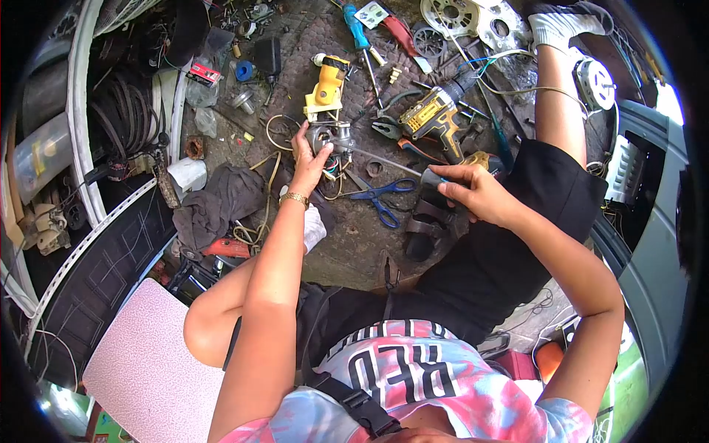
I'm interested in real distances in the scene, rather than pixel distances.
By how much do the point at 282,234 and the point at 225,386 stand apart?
252 mm

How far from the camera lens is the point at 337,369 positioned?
0.226 meters

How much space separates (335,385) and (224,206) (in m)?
0.579

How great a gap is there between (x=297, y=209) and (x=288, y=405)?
31.2cm

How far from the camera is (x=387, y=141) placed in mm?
490

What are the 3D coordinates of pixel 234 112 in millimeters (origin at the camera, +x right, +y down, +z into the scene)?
(-303, -297, 514)

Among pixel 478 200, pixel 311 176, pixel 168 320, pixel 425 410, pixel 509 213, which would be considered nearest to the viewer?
pixel 425 410

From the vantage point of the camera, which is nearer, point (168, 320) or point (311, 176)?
point (311, 176)

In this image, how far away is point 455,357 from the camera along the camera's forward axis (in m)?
0.200

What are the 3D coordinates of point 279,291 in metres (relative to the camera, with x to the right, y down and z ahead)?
(-0.098, 0.102, 0.315)

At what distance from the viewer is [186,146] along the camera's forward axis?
584 millimetres

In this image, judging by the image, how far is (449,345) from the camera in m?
0.215

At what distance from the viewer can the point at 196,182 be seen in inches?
23.89

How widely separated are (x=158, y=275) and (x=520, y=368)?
2567mm

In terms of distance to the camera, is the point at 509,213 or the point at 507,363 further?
the point at 507,363

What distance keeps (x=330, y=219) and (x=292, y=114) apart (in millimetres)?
287

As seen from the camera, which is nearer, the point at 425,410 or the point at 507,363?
the point at 425,410

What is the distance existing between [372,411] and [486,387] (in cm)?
10.7

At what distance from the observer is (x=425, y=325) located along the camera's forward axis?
0.314 meters

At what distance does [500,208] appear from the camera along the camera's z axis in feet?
0.774

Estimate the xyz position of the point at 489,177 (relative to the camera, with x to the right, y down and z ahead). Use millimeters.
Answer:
(189, -59, 254)

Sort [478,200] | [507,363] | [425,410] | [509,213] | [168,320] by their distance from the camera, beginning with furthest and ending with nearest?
[507,363] → [168,320] → [478,200] → [509,213] → [425,410]

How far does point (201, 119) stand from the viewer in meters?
0.521
